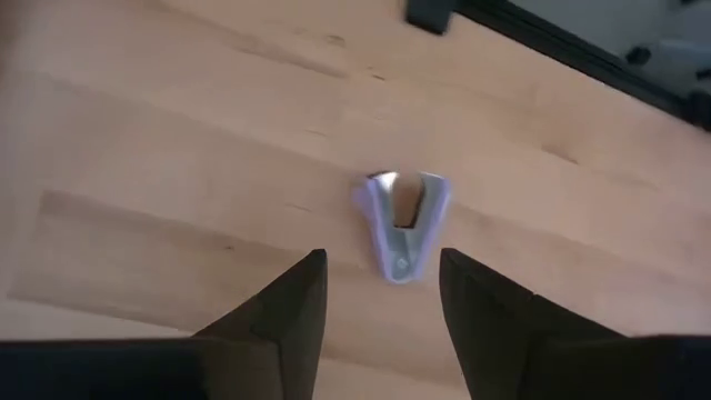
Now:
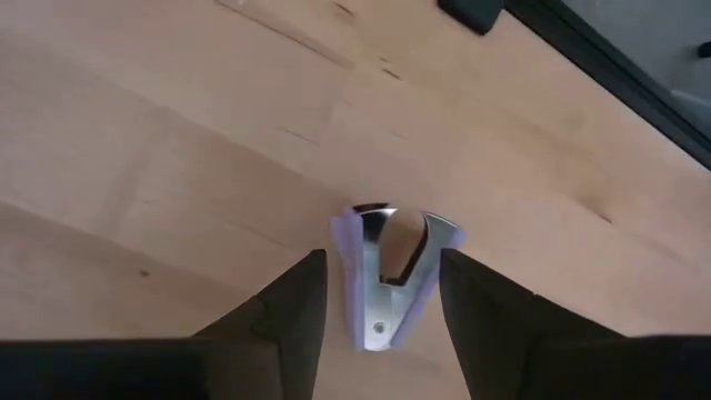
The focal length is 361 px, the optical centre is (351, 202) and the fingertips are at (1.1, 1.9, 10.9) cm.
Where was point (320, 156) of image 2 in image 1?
[335, 144]
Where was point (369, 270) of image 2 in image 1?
[385, 220]
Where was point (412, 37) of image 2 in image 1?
[389, 47]
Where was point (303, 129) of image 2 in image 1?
[319, 127]
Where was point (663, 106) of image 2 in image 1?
[612, 66]
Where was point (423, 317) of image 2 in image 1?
[434, 250]
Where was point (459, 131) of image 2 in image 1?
[438, 109]
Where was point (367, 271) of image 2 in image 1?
[384, 219]
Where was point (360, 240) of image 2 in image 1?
[375, 199]
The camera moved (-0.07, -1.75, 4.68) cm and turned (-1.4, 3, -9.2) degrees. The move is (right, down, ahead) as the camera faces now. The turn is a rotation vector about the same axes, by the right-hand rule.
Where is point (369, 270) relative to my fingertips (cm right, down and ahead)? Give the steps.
In image 1: (385, 220)
Lens distortion: small
With the camera's turn undone = (385, 220) rotated by (1.4, -3, 9.2) degrees = (363, 215)
Disparity in y = 215 − 270 = -55 px
Pixels from centre = 215 − 202 = 13 px
Depth = (focal length × move down − pixels from centre × move ahead) ÷ disparity = (361 × (-1.75) − 13 × 4.68) ÷ (-55) = (-631.75 − 60.84) ÷ (-55) = -692.59 ÷ (-55) = 12.6 cm
Right of the camera = (x − centre x) × depth ÷ focal length = (369 − 351) × 12.6 ÷ 361 = 0.6 cm
Down from the camera = (y − centre y) × depth ÷ focal length = (270 − 202) × 12.6 ÷ 361 = 2.4 cm
From the fingertips = (right, down, depth) − fingertips = (0.6, 2.4, 12.6) − (1.1, 1.9, 10.9) = (-0.5, 0.5, 1.7) cm
Between the fingers? maybe
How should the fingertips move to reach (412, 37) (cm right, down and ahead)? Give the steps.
In image 1: (389, 47)
Lens distortion: small
With the camera's turn undone = (389, 47) rotated by (1.4, -3, 9.2) degrees = (395, 44)
Disparity in x = 395 − 412 = -17 px
Pixels from centre = 395 − 351 = 44 px
Depth = (focal length × move right − pixels from centre × move ahead) ÷ disparity = (361 × (-0.07) − 44 × 4.68) ÷ (-17) = (-25.27 − 205.92) ÷ (-17) = -231.19 ÷ (-17) = 13.6 cm
Right of the camera = (x − centre x) × depth ÷ focal length = (412 − 351) × 13.6 ÷ 361 = 2.3 cm
Down from the camera = (y − centre y) × depth ÷ focal length = (37 − 202) × 13.6 ÷ 361 = -6.2 cm
From the fingertips = (right, down, depth) − fingertips = (2.3, -6.2, 13.6) − (1.1, 1.9, 10.9) = (1.2, -8.1, 2.7) cm
Between the fingers? no
